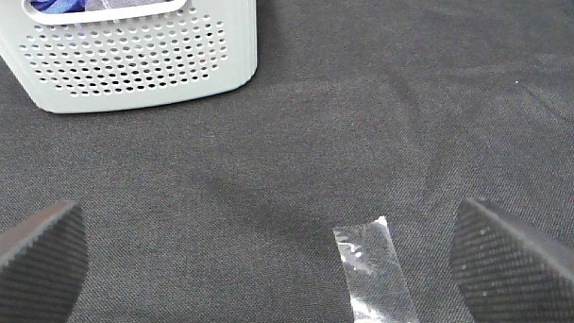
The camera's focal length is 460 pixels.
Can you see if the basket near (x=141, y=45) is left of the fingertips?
Yes.

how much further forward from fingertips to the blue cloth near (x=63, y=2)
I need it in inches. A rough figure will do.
13 in more.

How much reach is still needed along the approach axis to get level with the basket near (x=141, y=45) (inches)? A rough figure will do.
11 in or so.

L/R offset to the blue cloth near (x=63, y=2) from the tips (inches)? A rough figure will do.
7 in to the left.

